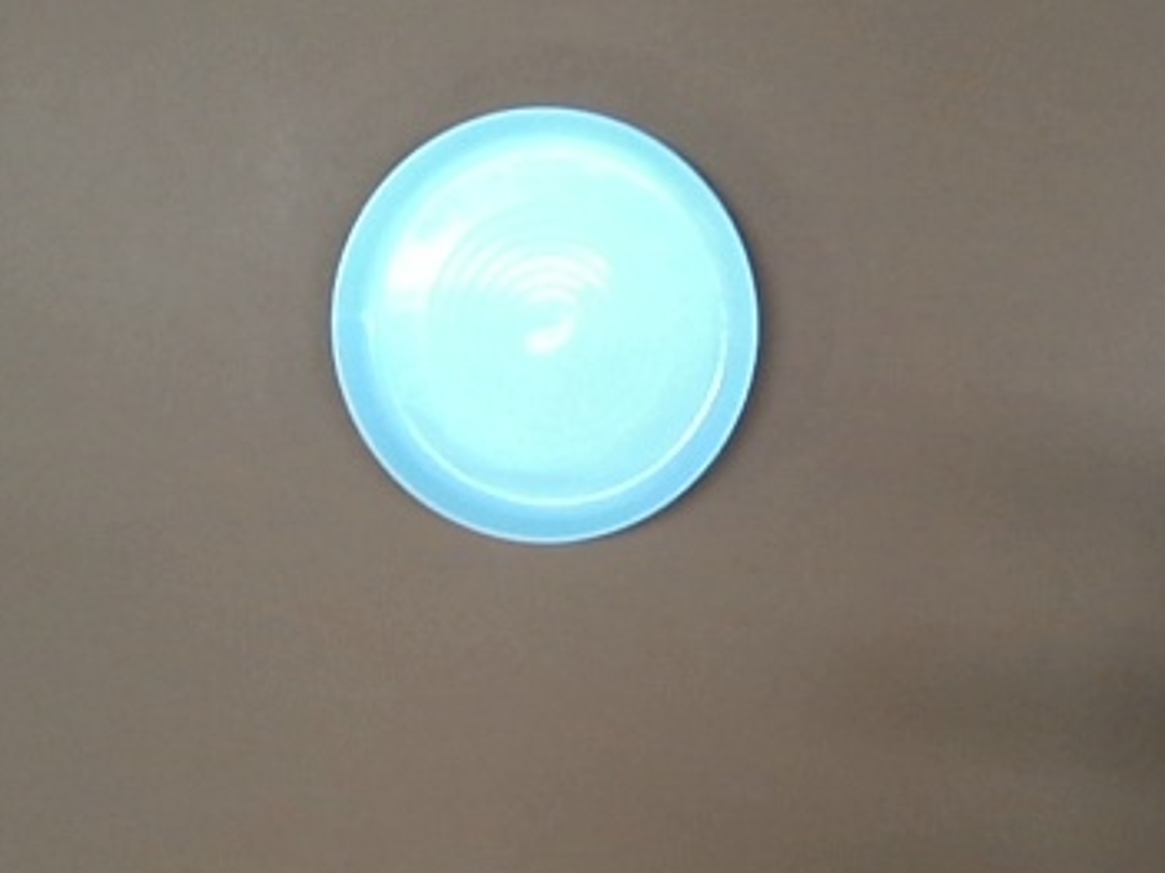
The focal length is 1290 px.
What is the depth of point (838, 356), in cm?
56.7
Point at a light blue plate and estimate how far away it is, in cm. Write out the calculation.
Location: (545, 290)
Endpoints: (545, 111), (545, 542)
Span in the image = 542 - 111 = 431 px
True span ≈ 18.6 cm
Depth = focal length * true span / span in the image = 1290 * 18.6 / 431 = 55.7 cm
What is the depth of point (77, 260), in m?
0.581
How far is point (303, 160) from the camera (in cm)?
56.9
